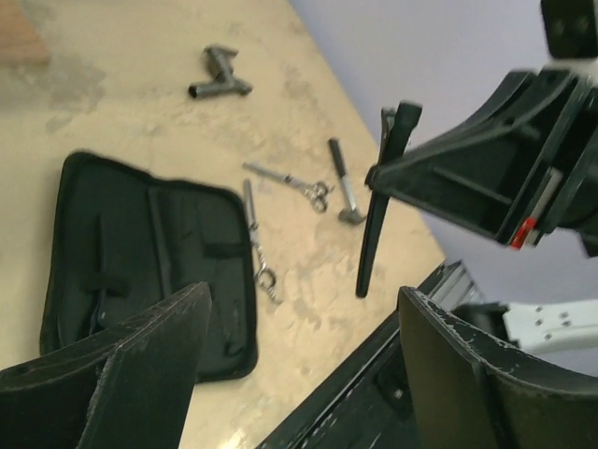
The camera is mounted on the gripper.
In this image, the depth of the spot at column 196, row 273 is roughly 41.9 centimetres.
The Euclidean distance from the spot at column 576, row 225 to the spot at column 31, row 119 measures 46.6 centimetres.
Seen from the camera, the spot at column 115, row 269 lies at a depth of 36.6 centimetres.
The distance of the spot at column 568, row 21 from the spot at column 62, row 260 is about 38.9 centimetres.
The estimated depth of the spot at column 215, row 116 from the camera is 55.3 centimetres.
